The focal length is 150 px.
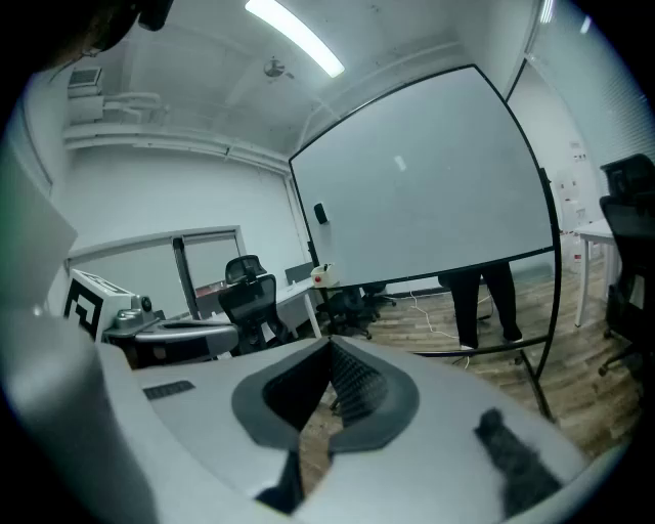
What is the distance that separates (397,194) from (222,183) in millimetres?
2336

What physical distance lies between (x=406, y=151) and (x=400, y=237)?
38.4cm

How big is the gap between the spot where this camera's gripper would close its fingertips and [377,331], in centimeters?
193.6

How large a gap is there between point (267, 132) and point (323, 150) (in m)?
2.624

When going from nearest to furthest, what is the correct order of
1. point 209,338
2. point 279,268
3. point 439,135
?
point 209,338, point 439,135, point 279,268

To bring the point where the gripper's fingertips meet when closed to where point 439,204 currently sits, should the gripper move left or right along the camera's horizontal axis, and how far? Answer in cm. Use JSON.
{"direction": "right", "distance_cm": 45.0}

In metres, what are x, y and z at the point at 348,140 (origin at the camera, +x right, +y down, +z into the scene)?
(0.093, -0.621, 0.673)

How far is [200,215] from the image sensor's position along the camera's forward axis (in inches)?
60.89

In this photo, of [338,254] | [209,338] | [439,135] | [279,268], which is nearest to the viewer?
[209,338]

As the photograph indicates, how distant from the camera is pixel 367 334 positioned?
1668 mm

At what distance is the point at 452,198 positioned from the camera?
49.5 cm

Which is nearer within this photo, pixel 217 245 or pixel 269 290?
pixel 269 290

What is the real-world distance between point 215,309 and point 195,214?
1.177 m

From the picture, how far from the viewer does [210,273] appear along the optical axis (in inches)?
66.70

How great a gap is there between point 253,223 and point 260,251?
0.440 m

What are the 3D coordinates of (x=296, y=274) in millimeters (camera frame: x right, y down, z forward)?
(-537, 210, 2398)

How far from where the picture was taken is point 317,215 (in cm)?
83.1

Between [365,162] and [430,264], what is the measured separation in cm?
55.7

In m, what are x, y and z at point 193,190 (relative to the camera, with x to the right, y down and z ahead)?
(-1.725, -0.895, 1.477)

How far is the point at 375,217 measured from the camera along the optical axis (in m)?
0.696

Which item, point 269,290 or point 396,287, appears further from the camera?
point 396,287

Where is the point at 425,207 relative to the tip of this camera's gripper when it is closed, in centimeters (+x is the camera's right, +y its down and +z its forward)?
(40.2, -27.9, 45.9)

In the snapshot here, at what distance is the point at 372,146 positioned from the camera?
621 millimetres

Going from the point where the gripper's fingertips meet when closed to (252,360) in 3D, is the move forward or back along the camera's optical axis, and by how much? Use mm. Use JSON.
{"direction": "back", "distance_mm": 44}

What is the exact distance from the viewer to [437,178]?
1.672 feet

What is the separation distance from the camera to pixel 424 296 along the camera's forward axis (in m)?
2.241

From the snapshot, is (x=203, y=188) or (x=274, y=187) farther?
(x=274, y=187)
